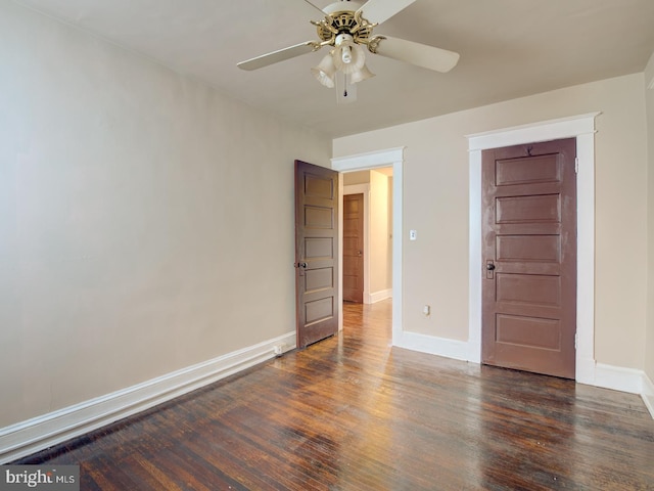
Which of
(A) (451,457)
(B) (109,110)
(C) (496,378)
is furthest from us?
(C) (496,378)

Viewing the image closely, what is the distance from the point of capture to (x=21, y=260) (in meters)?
1.86

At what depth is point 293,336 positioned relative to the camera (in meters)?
3.74

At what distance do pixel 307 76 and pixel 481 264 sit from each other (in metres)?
2.41

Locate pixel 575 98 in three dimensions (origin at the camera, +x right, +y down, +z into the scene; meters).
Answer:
(2.17, -1.28, 2.80)

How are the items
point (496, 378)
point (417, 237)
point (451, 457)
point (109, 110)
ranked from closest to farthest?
point (451, 457) < point (109, 110) < point (496, 378) < point (417, 237)

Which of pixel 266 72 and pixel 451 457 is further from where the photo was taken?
pixel 266 72

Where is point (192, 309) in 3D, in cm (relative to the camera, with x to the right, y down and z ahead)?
(-114, 54, 273)

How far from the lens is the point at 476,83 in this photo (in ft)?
8.94

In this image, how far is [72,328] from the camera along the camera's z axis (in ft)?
6.74

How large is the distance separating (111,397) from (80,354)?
1.26ft

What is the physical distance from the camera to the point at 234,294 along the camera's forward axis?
122 inches

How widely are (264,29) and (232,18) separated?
195 millimetres

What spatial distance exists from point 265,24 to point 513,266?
9.54 ft

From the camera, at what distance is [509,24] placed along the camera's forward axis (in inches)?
77.4

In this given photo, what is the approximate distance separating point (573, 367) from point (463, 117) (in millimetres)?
2589

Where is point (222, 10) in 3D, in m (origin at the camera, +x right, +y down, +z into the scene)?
(-0.61, -1.36, 1.87)

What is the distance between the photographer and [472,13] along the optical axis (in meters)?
1.87

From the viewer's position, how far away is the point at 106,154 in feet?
7.23

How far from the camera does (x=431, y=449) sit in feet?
6.34

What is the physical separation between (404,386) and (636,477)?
1449mm

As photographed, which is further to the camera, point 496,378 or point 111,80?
point 496,378
